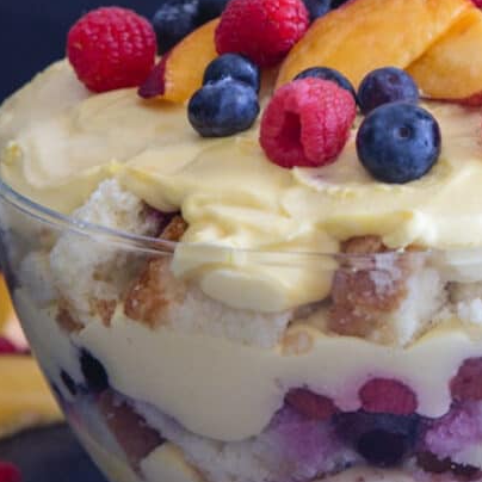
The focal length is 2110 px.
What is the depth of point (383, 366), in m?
0.41
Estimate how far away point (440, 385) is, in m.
0.41
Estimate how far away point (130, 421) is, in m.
0.45
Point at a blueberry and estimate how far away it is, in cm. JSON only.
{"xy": [397, 142], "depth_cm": 42.2}
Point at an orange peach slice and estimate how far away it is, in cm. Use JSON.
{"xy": [377, 31], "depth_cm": 46.6}
